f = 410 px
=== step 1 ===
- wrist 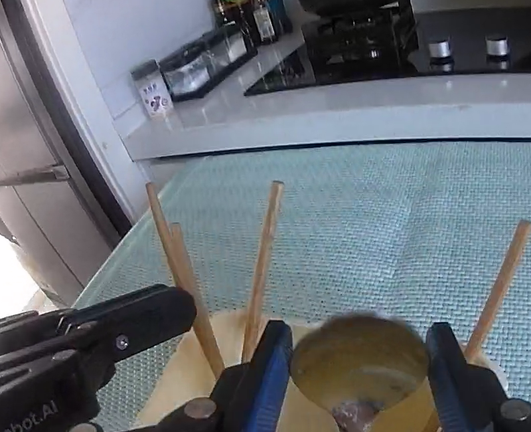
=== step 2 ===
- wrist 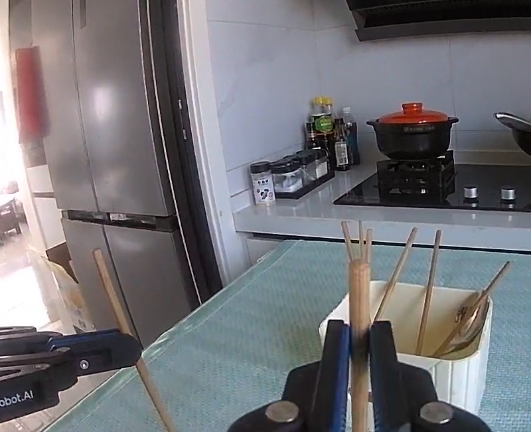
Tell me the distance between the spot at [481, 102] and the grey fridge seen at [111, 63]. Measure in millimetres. 1138
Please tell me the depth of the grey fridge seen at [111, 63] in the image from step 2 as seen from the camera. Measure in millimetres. 1095
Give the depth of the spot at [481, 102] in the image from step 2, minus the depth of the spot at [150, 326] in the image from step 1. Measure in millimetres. 971
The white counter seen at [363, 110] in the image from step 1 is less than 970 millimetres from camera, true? yes
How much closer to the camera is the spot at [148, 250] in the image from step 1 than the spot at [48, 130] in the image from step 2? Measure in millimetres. 959
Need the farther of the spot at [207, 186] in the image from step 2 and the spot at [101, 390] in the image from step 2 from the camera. spot at [207, 186] in the image from step 2
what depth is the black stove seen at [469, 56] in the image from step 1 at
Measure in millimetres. 512
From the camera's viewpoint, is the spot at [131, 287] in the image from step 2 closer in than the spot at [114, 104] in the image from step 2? no
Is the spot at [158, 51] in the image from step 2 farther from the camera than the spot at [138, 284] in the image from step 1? yes
